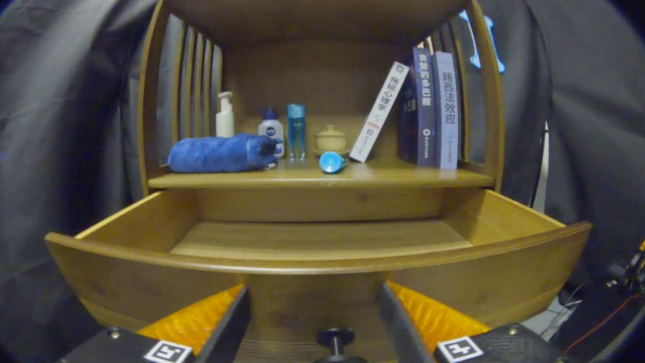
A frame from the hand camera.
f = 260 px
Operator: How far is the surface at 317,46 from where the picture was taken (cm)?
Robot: Around 61.6 cm.
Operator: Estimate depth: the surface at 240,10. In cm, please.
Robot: Around 38.6 cm.
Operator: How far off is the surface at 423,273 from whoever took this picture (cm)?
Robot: Around 13.5 cm.
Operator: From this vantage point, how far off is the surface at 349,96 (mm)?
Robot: Around 651 mm.
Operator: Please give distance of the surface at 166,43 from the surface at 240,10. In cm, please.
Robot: Around 42.2 cm.
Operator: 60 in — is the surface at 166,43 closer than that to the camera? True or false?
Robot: True.
